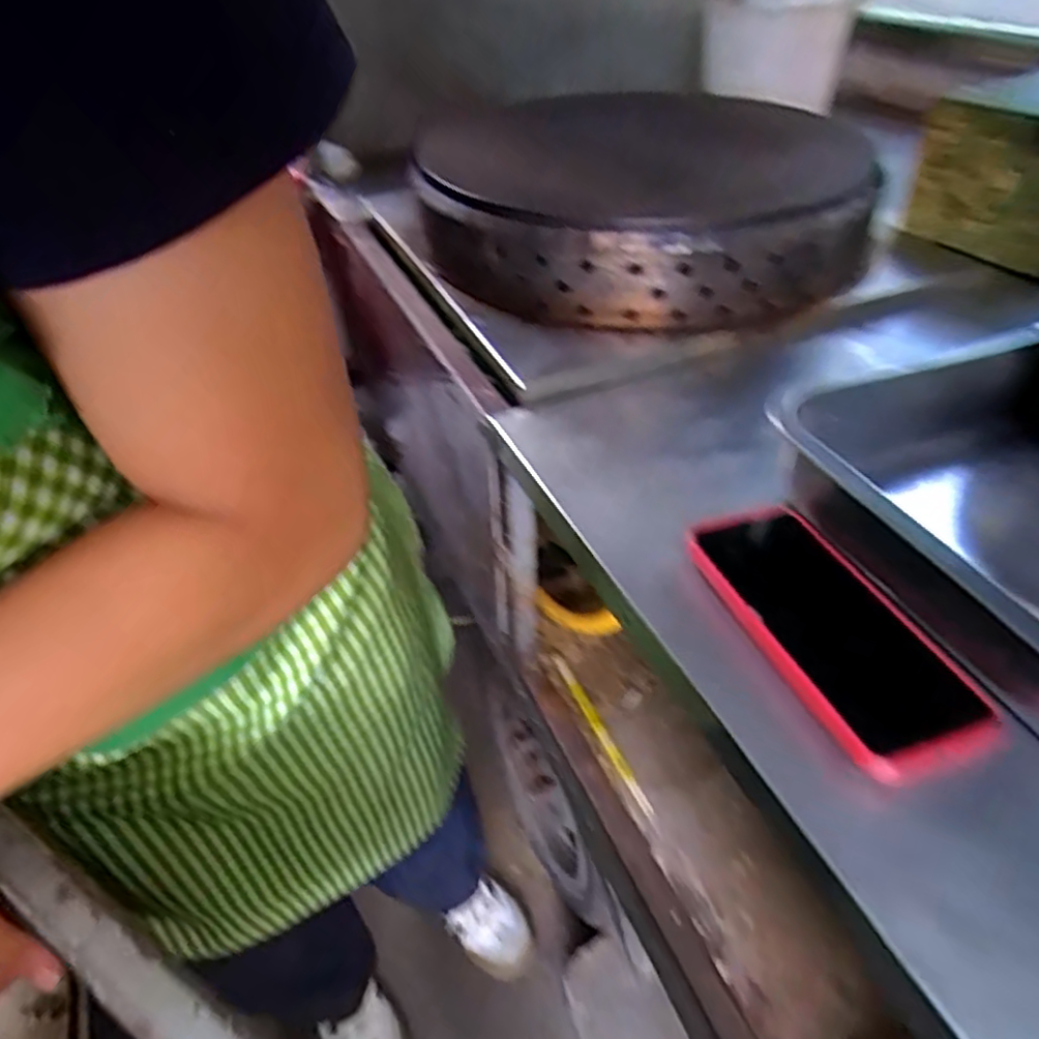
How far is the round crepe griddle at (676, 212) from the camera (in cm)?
67.2
